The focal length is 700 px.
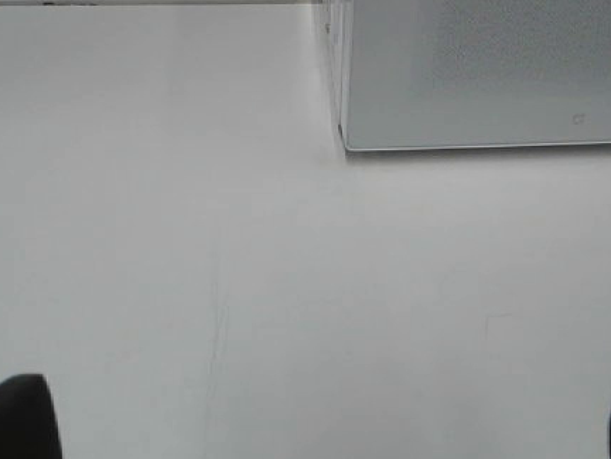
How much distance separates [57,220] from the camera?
51.1 cm

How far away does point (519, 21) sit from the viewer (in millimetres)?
462

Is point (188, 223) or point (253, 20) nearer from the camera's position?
point (188, 223)

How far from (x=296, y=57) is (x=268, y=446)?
15.11 inches

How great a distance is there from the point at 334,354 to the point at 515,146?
0.24m

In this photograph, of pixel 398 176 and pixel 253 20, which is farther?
pixel 253 20

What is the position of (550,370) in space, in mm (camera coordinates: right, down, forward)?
(148, 85, 416)

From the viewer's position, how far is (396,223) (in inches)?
19.81

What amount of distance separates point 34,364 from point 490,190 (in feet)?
1.10

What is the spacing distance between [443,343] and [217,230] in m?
0.18

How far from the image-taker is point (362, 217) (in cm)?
50.7

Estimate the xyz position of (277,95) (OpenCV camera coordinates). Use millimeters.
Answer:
(-24, -116, 610)

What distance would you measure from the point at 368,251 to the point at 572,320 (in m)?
0.14

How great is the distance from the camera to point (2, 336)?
1.454ft

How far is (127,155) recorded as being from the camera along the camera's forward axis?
56.0 cm

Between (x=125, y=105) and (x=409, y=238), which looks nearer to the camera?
(x=409, y=238)

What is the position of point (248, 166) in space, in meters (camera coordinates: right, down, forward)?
(-0.045, -0.049, 0.548)

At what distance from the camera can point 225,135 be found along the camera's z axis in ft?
1.88

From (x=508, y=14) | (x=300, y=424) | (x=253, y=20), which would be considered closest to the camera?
(x=300, y=424)

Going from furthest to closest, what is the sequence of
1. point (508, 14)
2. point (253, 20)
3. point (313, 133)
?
point (253, 20) > point (313, 133) > point (508, 14)

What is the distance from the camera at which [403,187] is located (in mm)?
528

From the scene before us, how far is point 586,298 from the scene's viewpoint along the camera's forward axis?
1.484 ft

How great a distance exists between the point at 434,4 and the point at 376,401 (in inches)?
9.92
